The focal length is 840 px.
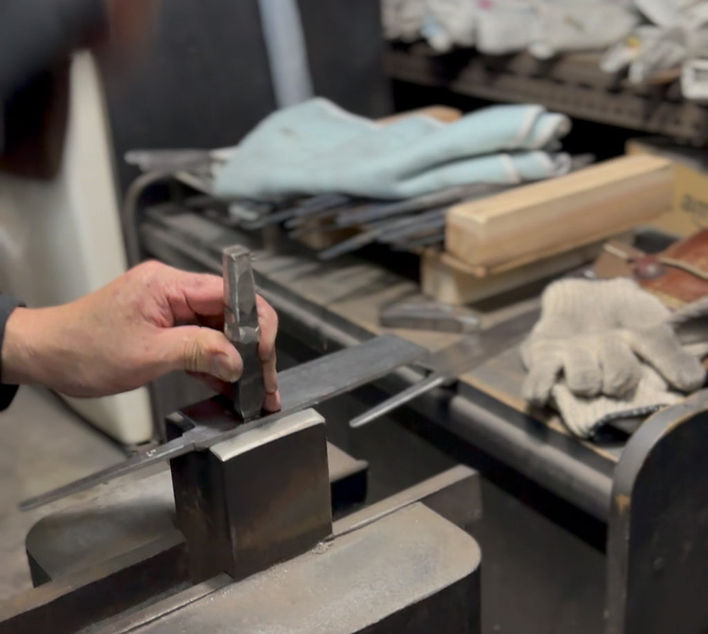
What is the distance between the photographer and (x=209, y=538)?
0.54 metres

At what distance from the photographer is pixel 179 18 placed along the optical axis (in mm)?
1381

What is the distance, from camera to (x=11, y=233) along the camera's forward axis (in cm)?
139

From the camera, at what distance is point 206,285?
564 millimetres

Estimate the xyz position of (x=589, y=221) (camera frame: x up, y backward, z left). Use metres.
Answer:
(0.12, -1.08, -0.30)

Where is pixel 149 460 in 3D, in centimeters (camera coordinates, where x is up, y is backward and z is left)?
(-8, -50, 12)

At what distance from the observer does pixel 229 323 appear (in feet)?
1.69

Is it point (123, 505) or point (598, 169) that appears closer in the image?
point (123, 505)

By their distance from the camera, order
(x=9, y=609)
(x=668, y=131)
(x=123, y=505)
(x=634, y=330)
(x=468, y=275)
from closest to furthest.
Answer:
(x=9, y=609) < (x=123, y=505) < (x=634, y=330) < (x=468, y=275) < (x=668, y=131)

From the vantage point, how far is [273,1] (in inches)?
56.9

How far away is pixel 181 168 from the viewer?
54.3 inches

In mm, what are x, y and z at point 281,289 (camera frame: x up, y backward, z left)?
(38, -1167, 100)

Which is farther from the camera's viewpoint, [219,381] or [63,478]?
[63,478]

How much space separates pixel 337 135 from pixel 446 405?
1.79ft

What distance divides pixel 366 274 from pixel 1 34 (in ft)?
1.86

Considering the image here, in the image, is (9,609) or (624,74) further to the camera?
(624,74)

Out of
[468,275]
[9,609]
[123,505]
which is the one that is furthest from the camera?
[468,275]

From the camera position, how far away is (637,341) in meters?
0.85

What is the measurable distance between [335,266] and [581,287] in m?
0.39

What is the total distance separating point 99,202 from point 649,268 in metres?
0.84

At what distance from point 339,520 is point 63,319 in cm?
24

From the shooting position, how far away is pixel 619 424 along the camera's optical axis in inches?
31.2

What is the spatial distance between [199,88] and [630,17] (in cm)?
72
